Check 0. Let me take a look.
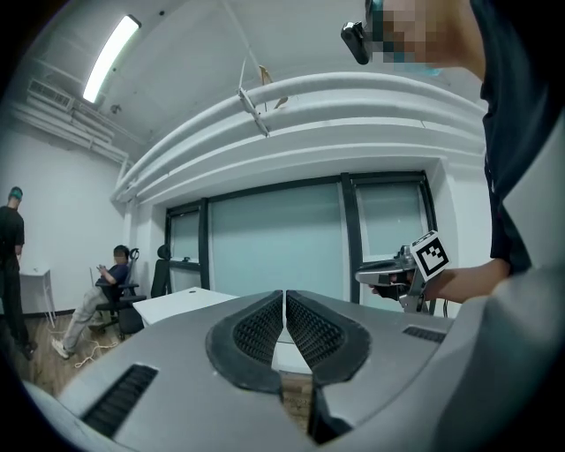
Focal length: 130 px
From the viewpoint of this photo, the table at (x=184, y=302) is 77 cm away.
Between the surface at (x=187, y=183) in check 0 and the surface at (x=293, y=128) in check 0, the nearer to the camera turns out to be the surface at (x=293, y=128) in check 0.
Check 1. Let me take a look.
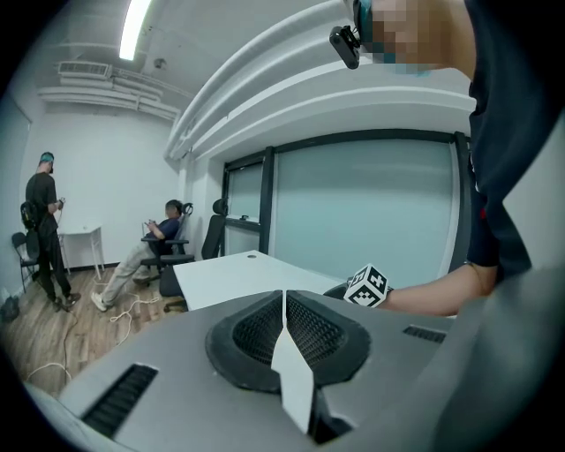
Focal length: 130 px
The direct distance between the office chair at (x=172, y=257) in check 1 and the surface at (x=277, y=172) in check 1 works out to 125 cm.
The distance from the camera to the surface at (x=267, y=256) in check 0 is 138 cm.
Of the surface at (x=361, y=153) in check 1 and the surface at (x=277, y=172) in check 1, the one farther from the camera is the surface at (x=277, y=172) in check 1.
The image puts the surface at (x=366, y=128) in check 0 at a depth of 83 cm.
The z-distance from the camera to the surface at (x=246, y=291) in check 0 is 141 cm.
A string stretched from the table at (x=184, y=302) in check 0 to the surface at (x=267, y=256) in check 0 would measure 86 cm.
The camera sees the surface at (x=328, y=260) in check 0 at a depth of 122 cm.
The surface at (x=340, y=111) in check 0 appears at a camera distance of 69 cm.
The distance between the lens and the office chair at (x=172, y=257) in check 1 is 78 cm.
